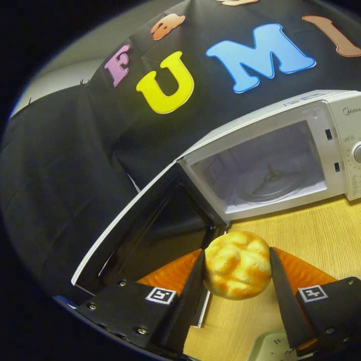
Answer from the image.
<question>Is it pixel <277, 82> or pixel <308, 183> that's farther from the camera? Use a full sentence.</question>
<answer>Depth comparison of pixel <277, 82> and pixel <308, 183>: the farther is pixel <277, 82>.</answer>
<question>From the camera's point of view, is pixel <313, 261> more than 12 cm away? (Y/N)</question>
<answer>Y</answer>
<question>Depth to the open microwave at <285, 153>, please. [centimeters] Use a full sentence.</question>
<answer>From the viewpoint of this photo, the open microwave at <285, 153> is 44.2 cm away.</answer>
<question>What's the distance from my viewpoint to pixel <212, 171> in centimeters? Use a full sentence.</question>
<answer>The range from the camera to pixel <212, 171> is 42.7 cm.</answer>
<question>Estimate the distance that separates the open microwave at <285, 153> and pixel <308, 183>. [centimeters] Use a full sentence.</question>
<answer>Between the open microwave at <285, 153> and pixel <308, 183>, the distance is 21.2 cm.</answer>
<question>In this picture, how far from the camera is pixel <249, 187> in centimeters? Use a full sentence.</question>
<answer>The camera depth at pixel <249, 187> is 42.1 cm.</answer>
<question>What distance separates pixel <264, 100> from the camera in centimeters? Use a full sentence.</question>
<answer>The distance from the camera to pixel <264, 100> is 48.3 cm.</answer>
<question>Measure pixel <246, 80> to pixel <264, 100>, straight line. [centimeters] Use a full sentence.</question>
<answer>Going straight from pixel <246, 80> to pixel <264, 100> covers 11.3 cm.</answer>
